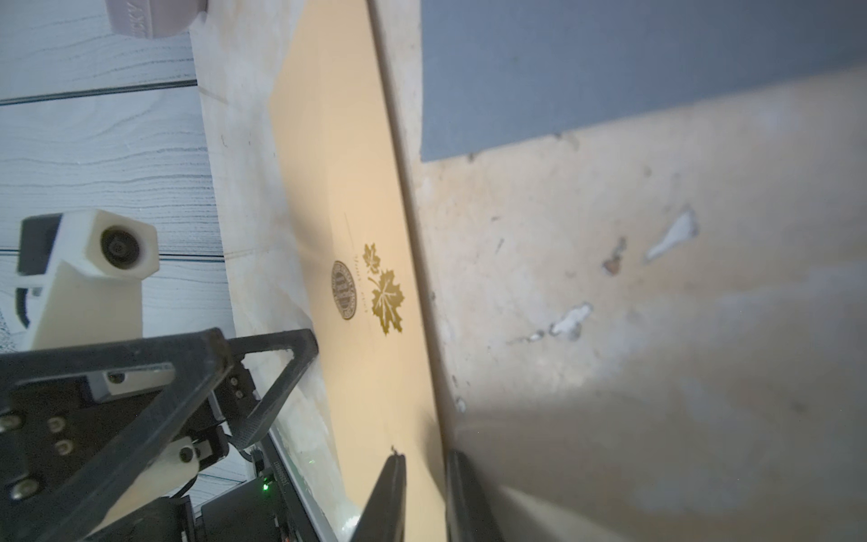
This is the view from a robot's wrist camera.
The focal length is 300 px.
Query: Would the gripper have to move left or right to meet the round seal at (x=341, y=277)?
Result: left
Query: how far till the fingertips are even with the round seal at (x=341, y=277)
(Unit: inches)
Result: 2.2 in
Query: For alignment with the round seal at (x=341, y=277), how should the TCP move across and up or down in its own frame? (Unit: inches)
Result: left: 1.5 in, up: 1.3 in
